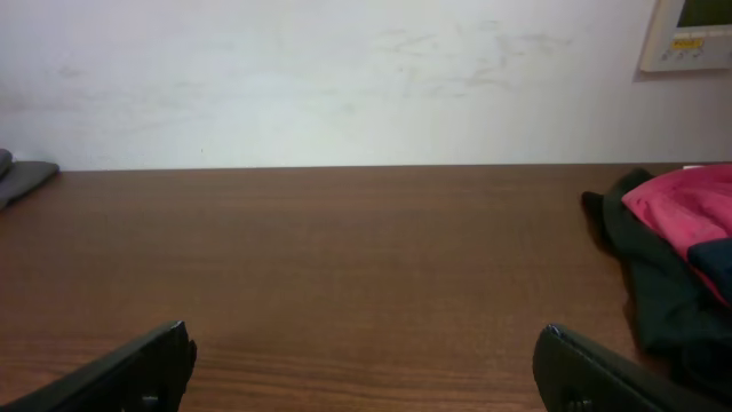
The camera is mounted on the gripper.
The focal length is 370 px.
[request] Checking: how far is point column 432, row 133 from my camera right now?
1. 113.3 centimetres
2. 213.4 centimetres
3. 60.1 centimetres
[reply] 3
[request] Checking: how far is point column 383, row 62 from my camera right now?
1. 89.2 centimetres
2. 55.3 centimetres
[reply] 2
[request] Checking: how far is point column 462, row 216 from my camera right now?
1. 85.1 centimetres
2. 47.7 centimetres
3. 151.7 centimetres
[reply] 2
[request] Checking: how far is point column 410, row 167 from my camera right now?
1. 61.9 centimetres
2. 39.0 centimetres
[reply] 1
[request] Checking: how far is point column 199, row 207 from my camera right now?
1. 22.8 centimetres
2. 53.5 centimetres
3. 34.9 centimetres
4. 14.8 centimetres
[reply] 2
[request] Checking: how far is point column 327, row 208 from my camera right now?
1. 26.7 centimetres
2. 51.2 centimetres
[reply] 2
